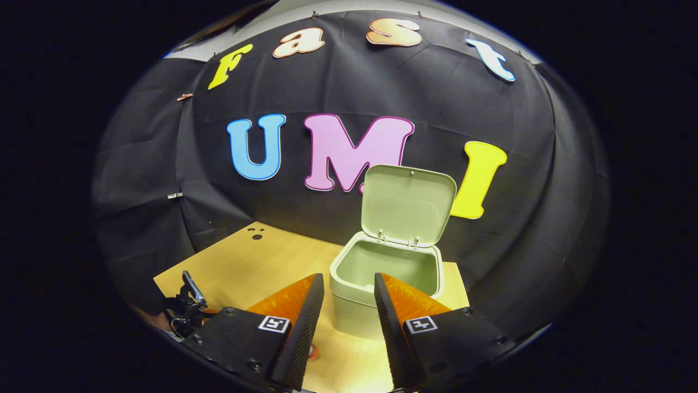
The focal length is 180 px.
Operator: Distance from the spot at (303, 125) to the spot at (392, 317) in centimetres? Roughly is fine. Say it as you would aloud.
Robot: sixty centimetres
Operator: Distance from the spot at (421, 188) to the spot at (427, 126) in centimetres? Roughly is fine. Say it as you would aloud.
Robot: twenty-five centimetres
Operator: Distance from the spot at (361, 135) to the spot at (358, 266) in centimetres? Roughly is fine. Say it as you would aloud.
Robot: forty-three centimetres
Operator: what is distance of the spot at (392, 317) to the camera
I need it in centimetres. Roughly is fine. Say it as you would aloud.
Robot: eight centimetres
Operator: Can you tell how far the spot at (427, 126) is from the camera in centimetres? Roughly is fine. Say it as you would aloud.
Robot: forty-three centimetres
